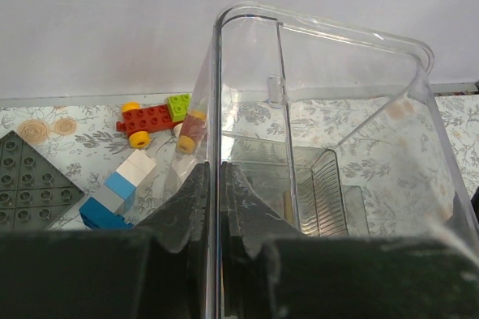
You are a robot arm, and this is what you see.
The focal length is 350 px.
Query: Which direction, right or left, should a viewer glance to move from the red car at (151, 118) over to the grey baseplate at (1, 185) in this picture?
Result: Left.
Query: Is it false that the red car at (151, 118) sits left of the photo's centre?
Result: No.
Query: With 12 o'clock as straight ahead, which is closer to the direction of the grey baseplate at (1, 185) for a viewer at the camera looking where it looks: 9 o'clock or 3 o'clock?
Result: 9 o'clock.
